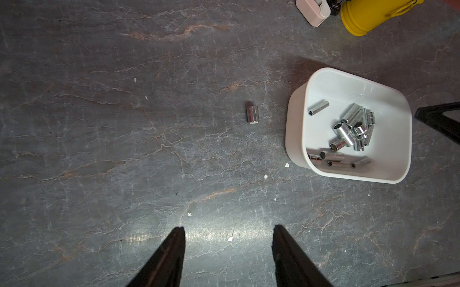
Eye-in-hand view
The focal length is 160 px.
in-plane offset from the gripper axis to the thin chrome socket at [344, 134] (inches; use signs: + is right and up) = (9.1, -1.7)
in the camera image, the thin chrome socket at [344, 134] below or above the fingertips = above
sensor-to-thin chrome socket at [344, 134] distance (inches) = 12.6
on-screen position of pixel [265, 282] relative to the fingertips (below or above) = below
